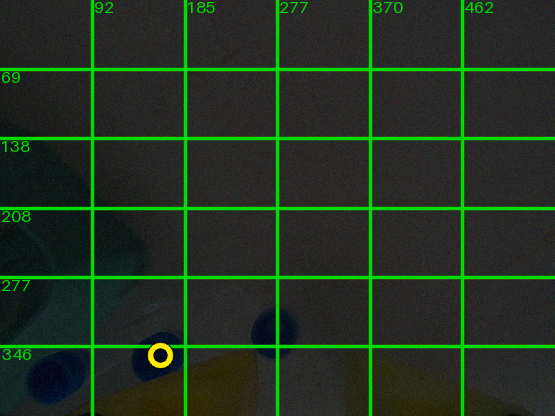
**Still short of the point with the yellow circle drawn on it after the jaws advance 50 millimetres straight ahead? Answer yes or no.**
no

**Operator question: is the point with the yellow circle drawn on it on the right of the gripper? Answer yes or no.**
no

